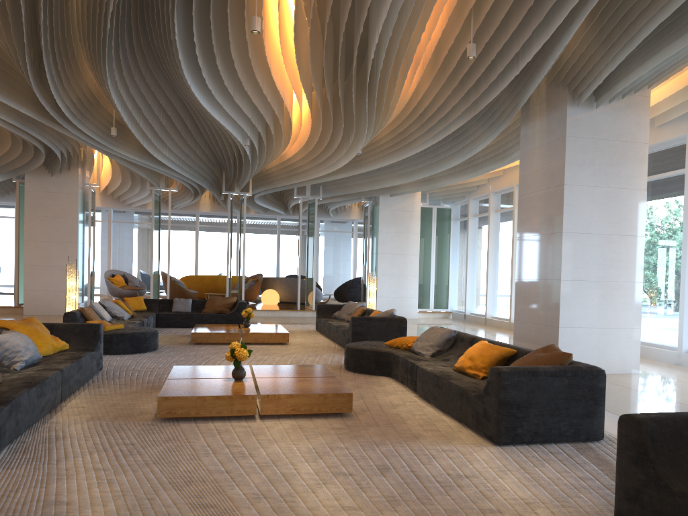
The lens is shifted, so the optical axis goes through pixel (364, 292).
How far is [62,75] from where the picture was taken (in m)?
7.70

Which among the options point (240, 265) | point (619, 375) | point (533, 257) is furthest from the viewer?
point (240, 265)

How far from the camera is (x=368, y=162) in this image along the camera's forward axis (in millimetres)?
12792

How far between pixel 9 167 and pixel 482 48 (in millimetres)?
12737

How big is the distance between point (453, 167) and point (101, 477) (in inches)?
453

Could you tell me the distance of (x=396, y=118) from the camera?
10674mm

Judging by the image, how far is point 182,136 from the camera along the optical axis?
40.3 feet

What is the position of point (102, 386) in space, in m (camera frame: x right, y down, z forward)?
(-2.72, 0.98, 6.19)

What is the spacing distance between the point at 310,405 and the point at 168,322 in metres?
8.33

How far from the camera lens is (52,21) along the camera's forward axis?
22.6 ft

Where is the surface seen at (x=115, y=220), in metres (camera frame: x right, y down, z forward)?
(-9.47, -2.75, 22.63)

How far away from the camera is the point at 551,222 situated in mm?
8051

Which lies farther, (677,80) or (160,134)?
(160,134)

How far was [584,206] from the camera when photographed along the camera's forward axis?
7.85m

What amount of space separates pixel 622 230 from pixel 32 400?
712cm

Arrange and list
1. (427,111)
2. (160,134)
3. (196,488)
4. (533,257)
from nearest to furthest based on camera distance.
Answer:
(196,488) → (533,257) → (427,111) → (160,134)

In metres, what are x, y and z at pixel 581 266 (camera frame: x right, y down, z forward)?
(2.87, -0.34, 7.88)

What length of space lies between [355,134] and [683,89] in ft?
18.1

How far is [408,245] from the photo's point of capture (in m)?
17.3

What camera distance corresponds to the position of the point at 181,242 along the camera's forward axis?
76.1 ft

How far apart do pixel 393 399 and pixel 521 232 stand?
408 centimetres

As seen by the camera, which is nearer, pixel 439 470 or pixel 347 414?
pixel 439 470

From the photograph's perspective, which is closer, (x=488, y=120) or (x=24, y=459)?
(x=24, y=459)
